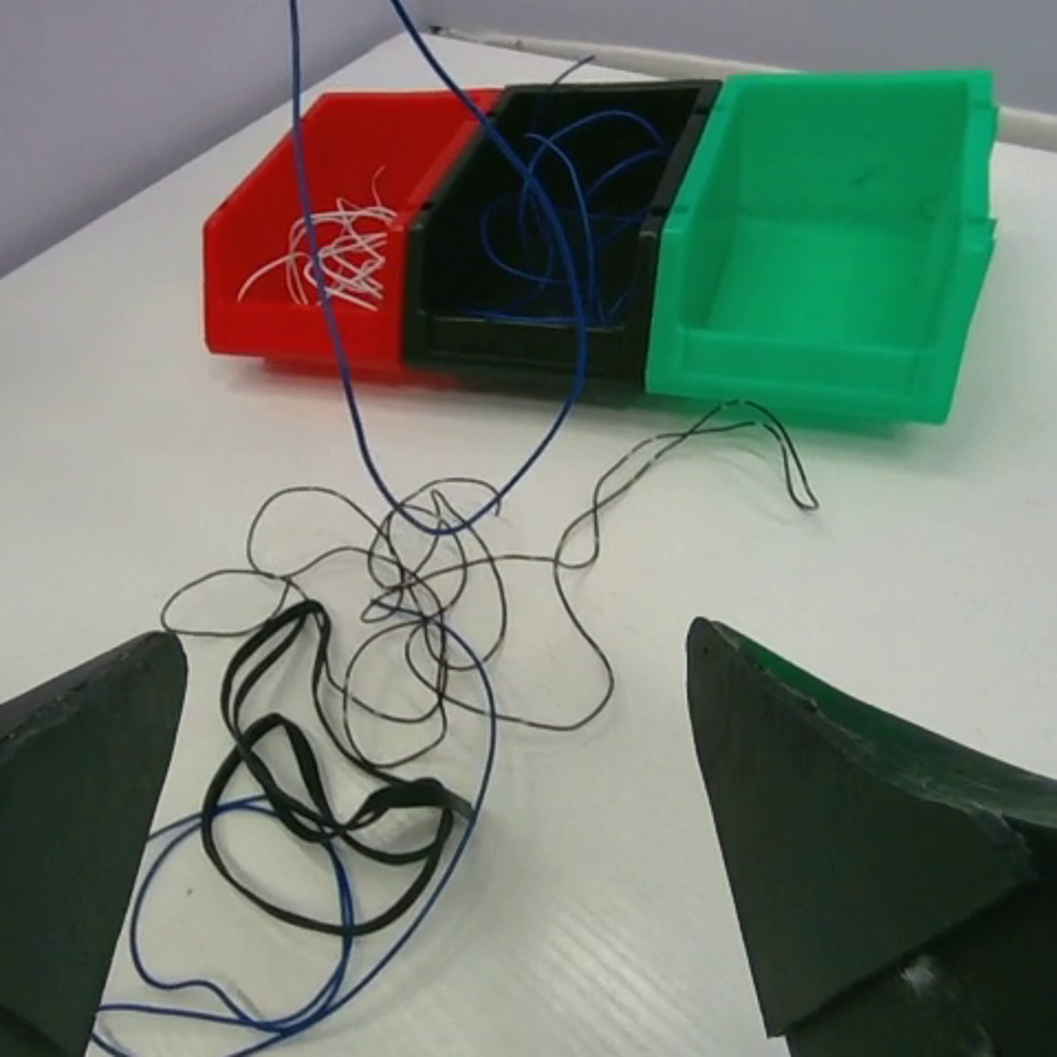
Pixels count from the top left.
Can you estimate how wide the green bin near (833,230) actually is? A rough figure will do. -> About 12 cm.
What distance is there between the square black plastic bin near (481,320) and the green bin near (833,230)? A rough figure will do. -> Straight line: 21 cm.
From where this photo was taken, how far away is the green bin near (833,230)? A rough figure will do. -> Its depth is about 46 cm.
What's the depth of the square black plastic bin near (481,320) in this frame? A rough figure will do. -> It's about 40 cm away.
